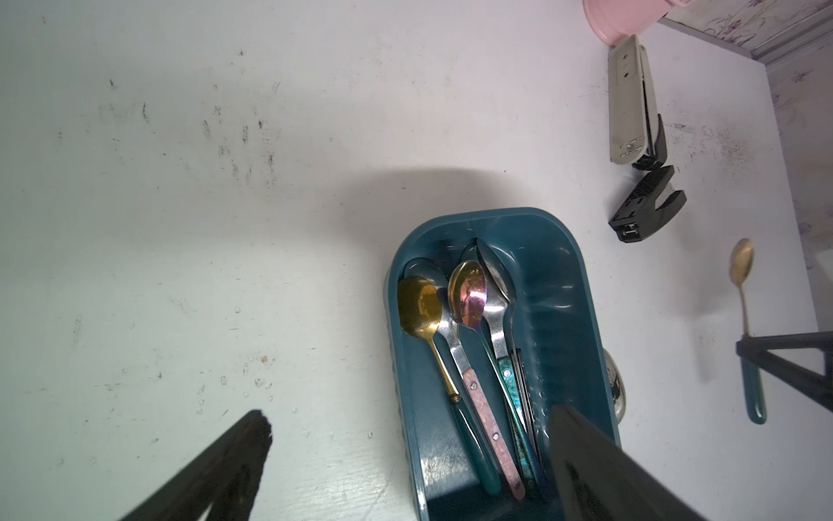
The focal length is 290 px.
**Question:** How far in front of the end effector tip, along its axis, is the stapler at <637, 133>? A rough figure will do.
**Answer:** 30 centimeters

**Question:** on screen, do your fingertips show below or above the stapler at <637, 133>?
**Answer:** below

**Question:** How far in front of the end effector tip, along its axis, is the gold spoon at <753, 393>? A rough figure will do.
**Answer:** 15 centimeters

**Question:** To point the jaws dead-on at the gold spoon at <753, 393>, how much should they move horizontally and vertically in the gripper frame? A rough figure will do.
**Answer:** right 36 centimeters, down 17 centimeters

